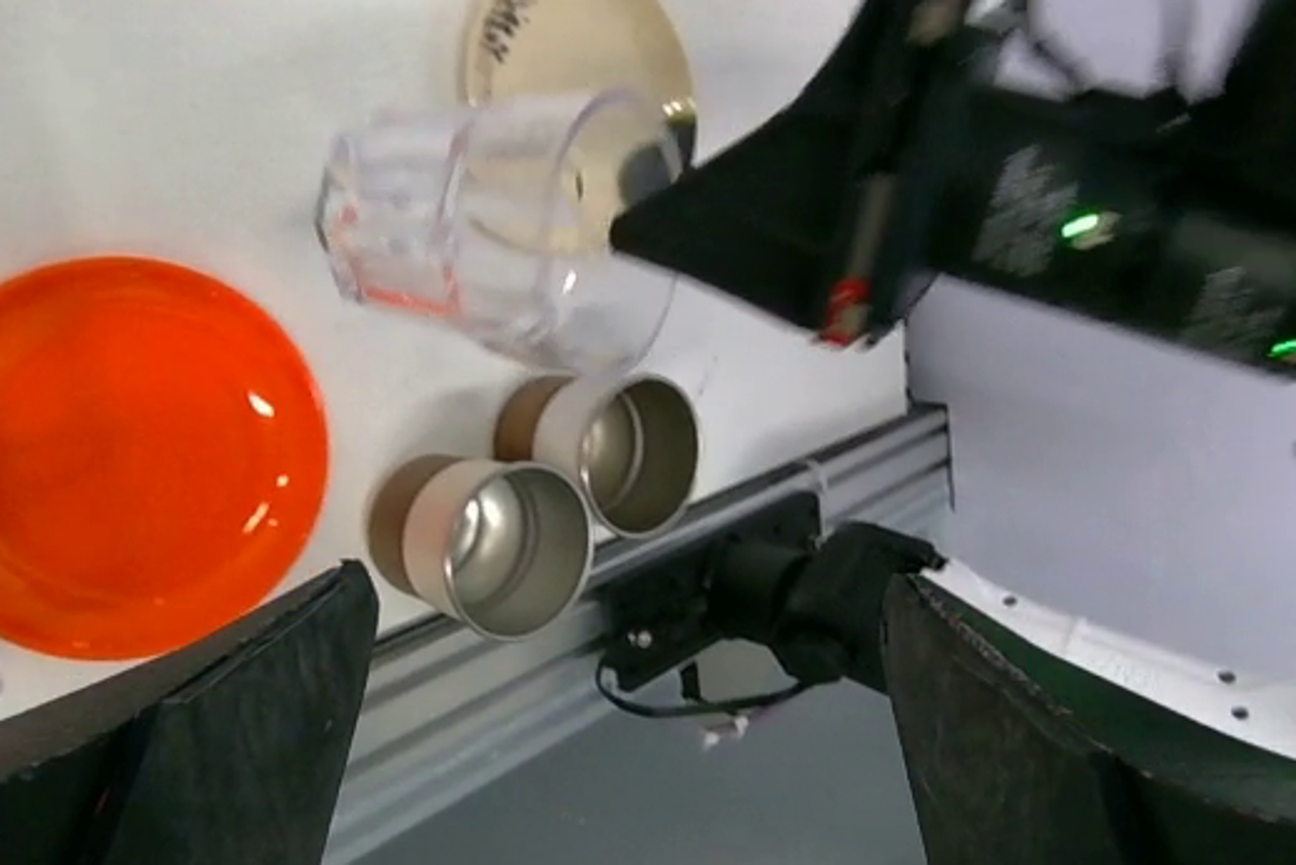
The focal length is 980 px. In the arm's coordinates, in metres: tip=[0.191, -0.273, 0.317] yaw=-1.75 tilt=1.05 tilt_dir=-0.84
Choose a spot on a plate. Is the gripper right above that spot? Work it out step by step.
Plate: at (133, 415)
Going straight down, the gripper lands at: (54, 442)
Gap right in the image ~ 0.028 m
Gap up in the image ~ 0.009 m
Image right, in the arm's axes = (cos(yaw), sin(yaw)) = (cos(-1.75), sin(-1.75)) = (-0.178, -0.984)
Image up, in the arm's axes = (-sin(yaw), cos(yaw)) = (0.984, -0.178)
Move = gap right * image right + gap up * image up = 0.028 * (-0.178, -0.984) + 0.009 * (0.984, -0.178) = (0.004, -0.029) m
New position = tip + move = (0.191, -0.273) + (0.004, -0.029) = (0.195, -0.302) m
Distance to move = sqrt(0.004**2 + (-0.029)**2) = 0.029 m
Lined up (within 0.02 m)? 0.029 >= 0.02, so no
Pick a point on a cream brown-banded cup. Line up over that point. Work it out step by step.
Cream brown-banded cup: at (482, 539)
Going straight down, the gripper lands at: (54, 442)
Gap right in the image ~ 0.177 m
Gap up in the image ~ -0.057 m
Image right, in the arm's axes = (cos(yaw), sin(yaw)) = (cos(-1.75), sin(-1.75)) = (-0.178, -0.984)
Image up, in the arm's axes = (-sin(yaw), cos(yaw)) = (0.984, -0.178)
Move = gap right * image right + gap up * image up = 0.177 * (-0.178, -0.984) + (-0.057) * (0.984, -0.178) = (-0.088, -0.164) m
New position = tip + move = (0.191, -0.273) + (-0.088, -0.164) = (0.103, -0.437) m
Distance to move = sqrt((-0.088)**2 + (-0.164)**2) = 0.186 m
Already lined up (within 0.02 m)? 0.186 >= 0.02, so no
